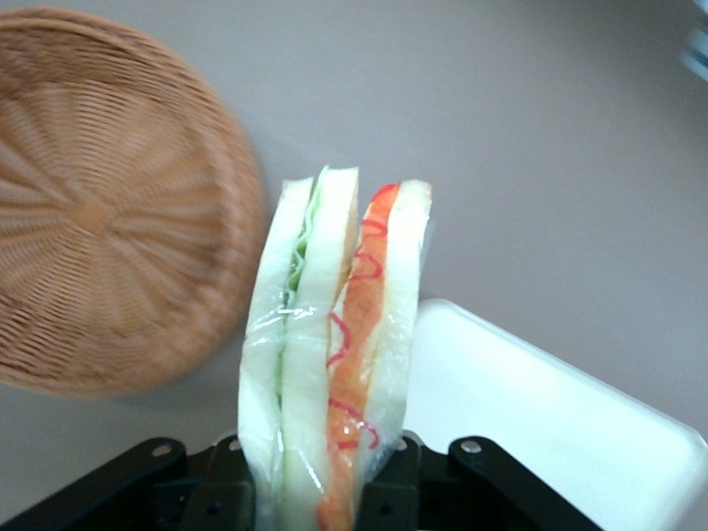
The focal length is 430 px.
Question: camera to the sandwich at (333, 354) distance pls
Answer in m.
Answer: 0.107 m

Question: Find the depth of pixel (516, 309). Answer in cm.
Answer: 42.6 cm

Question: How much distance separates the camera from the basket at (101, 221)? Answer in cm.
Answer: 36.8 cm

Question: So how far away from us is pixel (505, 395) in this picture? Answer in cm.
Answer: 43.6 cm

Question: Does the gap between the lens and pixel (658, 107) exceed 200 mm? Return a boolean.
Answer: true

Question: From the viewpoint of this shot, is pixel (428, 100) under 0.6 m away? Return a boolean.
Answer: true

